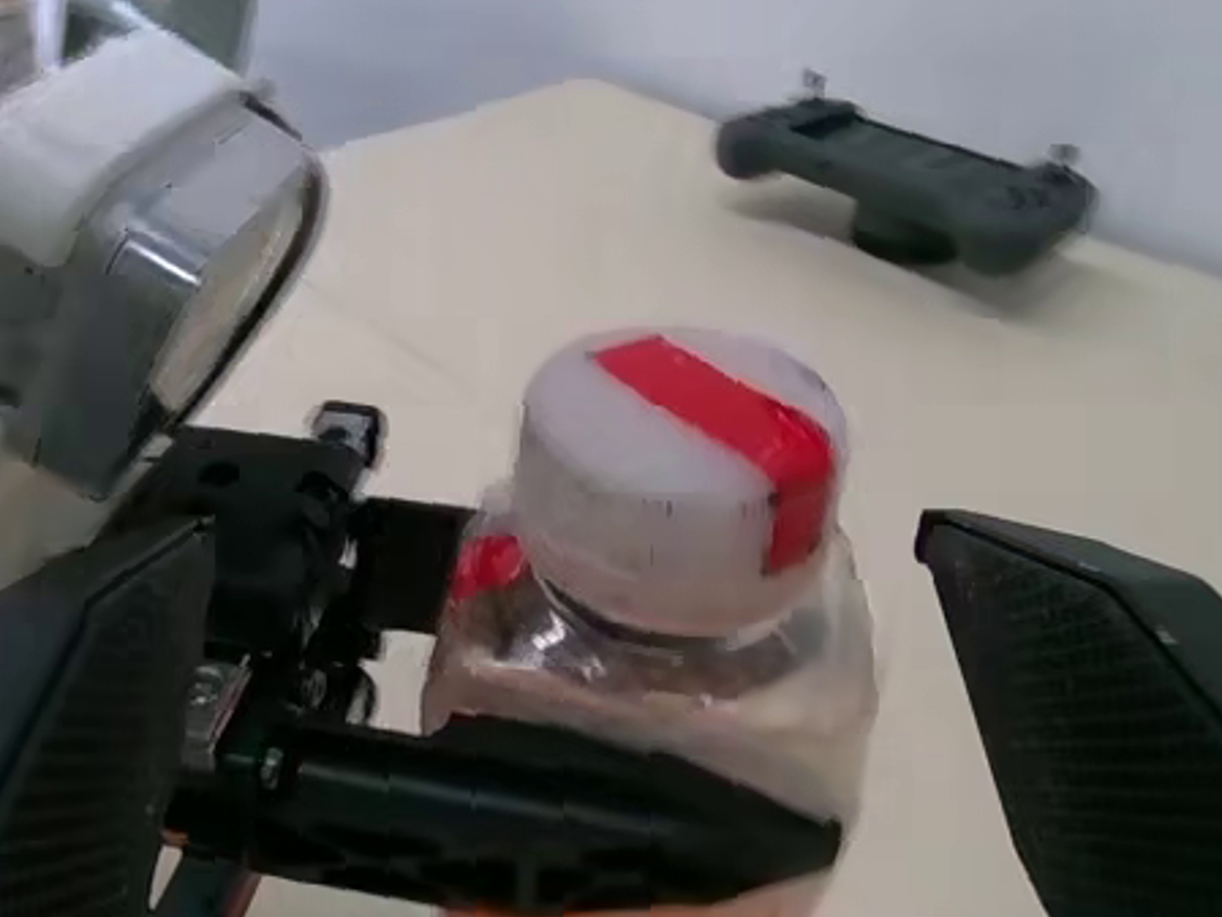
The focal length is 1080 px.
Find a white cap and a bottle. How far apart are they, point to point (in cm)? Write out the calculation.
White cap: pixel (689, 515), depth ≈ 10.7 cm
Bottle: pixel (654, 586), depth ≈ 11.4 cm
Difference across the image ≈ 0.8 cm
Depth difference = 11.4 - 10.7 = 0.7 cm
Distance = sqrt(difference across the image^2 + depth difference^2) = sqrt(0.8^2 + 0.7^2) = 1.1 cm
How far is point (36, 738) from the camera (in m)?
0.064
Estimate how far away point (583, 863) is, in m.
0.122
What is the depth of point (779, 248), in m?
0.623
